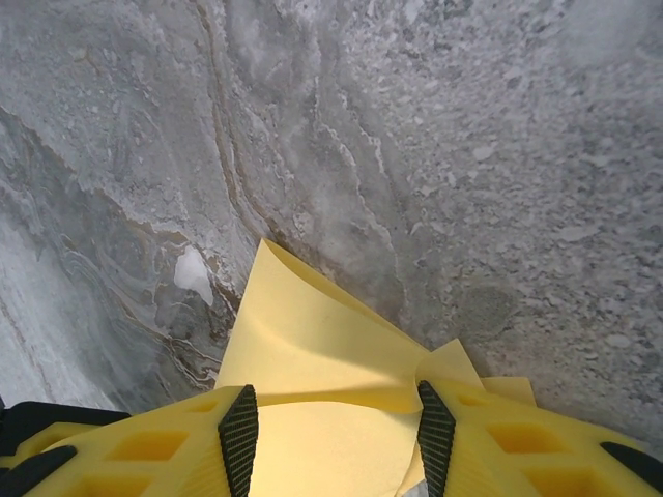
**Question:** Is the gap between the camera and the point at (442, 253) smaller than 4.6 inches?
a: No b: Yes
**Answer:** b

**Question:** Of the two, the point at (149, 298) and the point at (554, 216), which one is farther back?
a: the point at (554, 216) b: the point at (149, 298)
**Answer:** b

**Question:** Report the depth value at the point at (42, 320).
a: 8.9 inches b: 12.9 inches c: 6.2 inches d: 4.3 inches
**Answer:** a

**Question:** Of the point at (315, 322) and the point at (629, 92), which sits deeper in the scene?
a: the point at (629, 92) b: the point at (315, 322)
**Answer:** b

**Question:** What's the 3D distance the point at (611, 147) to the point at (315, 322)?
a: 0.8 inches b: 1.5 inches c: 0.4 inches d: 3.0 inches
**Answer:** d

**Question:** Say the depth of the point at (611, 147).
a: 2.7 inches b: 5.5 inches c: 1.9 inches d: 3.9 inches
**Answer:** a

